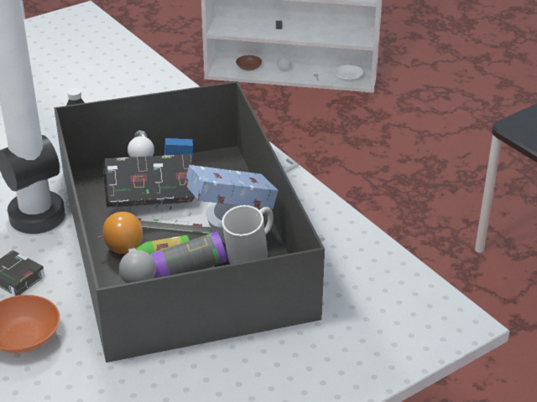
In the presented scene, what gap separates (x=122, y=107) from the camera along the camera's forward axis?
2.248 m

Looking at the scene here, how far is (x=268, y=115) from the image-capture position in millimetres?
3923

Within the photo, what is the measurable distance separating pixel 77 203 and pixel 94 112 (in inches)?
13.94

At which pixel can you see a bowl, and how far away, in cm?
[27,322], 192.2 cm

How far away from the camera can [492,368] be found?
2888mm

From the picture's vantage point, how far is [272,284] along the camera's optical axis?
1.848 m

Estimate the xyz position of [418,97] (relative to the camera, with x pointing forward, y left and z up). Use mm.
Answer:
(4032, -575, 398)

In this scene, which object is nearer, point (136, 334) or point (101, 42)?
point (136, 334)

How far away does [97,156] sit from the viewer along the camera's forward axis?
2302mm

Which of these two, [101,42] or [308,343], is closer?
[308,343]

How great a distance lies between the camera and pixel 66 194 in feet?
7.364

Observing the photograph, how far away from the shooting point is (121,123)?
2270 millimetres

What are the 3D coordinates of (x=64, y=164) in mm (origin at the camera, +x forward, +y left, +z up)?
(2174, 423, 76)

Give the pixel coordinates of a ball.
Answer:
(137,266)

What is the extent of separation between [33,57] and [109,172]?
73.8cm

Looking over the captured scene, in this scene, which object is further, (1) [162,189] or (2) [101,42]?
(2) [101,42]

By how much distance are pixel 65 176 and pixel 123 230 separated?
28.0 centimetres

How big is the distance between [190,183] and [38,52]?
3.084ft

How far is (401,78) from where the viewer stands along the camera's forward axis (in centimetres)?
414.9
